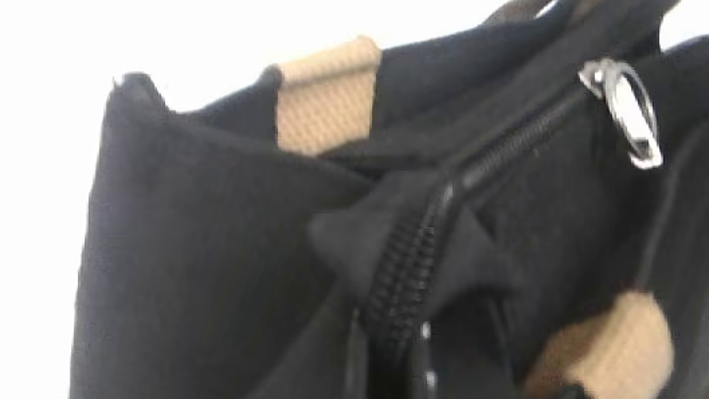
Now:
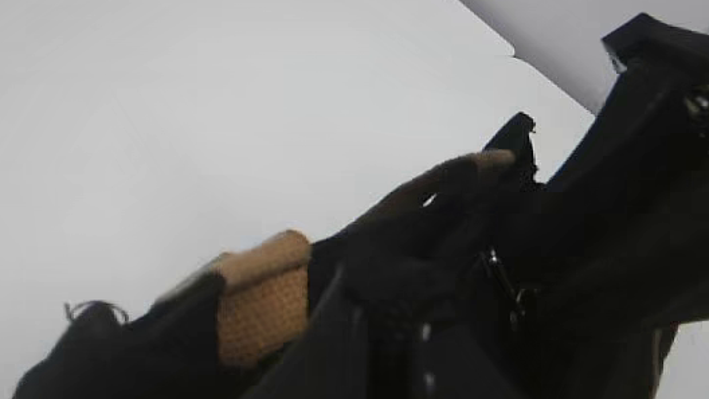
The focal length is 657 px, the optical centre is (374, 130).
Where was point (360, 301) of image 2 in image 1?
on the gripper
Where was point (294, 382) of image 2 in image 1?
on the gripper
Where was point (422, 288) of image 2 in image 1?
on the gripper
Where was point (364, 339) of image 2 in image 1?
on the gripper
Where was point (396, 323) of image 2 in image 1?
on the gripper
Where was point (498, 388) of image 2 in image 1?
on the gripper
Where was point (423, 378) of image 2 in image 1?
on the gripper
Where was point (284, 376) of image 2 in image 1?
on the gripper
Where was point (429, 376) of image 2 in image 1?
on the gripper
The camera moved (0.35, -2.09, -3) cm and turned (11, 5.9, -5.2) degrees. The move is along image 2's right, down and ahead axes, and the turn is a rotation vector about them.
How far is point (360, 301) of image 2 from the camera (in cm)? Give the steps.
In image 1: it moves with the camera, so can't triangulate
Estimated depth ~ 9.8 cm
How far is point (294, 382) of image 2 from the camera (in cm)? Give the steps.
In image 1: it moves with the camera, so can't triangulate
Estimated depth ~ 7.8 cm
